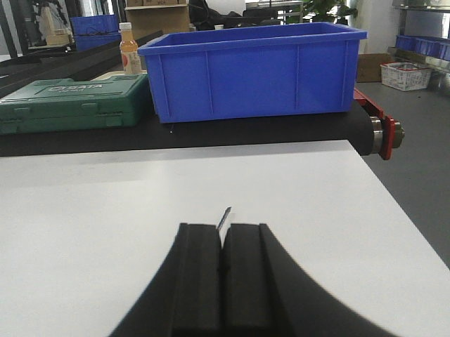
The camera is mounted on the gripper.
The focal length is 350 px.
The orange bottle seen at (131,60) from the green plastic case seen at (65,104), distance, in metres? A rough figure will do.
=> Approximately 0.49 m.
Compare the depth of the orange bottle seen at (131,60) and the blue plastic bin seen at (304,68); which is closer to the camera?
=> The blue plastic bin.
